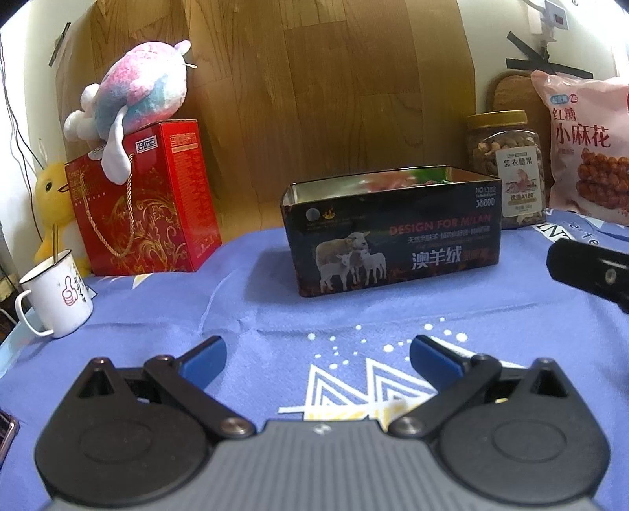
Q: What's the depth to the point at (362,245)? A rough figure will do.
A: 23 cm
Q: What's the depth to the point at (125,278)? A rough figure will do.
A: 33 cm
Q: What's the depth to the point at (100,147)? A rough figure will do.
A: 28 cm
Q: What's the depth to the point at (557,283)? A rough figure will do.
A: 19 cm
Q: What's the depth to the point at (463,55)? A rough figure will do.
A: 29 cm
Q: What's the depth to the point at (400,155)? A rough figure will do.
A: 39 cm
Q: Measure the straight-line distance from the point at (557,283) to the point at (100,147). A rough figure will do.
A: 53 cm
